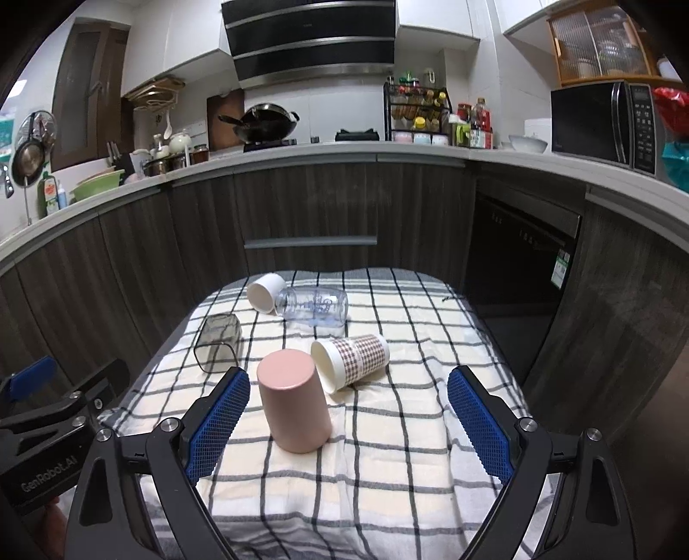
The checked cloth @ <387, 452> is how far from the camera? It's roughly 263mm from the lens.
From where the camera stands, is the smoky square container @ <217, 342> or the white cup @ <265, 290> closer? The smoky square container, by the look of it.
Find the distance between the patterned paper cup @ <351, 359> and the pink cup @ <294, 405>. About 116mm, straight-line.
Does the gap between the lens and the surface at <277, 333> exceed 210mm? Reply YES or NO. YES
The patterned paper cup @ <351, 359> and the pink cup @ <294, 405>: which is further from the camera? The patterned paper cup lies farther out.
